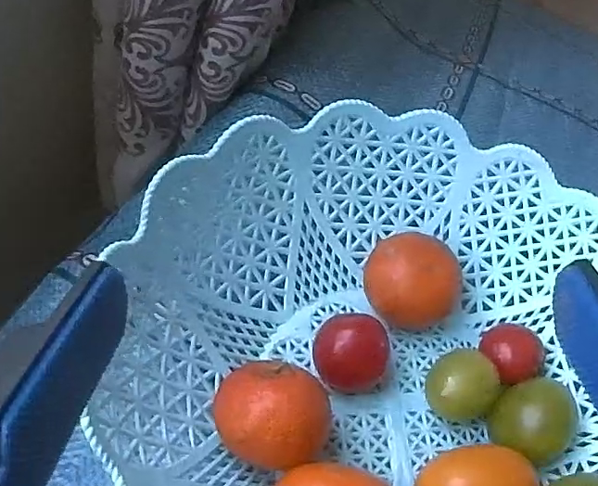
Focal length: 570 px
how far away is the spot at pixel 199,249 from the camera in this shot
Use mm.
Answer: 207
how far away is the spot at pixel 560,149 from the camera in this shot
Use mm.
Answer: 322
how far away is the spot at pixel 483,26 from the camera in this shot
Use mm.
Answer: 402
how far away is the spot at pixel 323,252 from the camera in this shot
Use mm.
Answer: 241
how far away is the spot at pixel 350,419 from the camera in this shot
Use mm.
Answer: 209
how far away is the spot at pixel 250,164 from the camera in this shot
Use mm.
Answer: 217
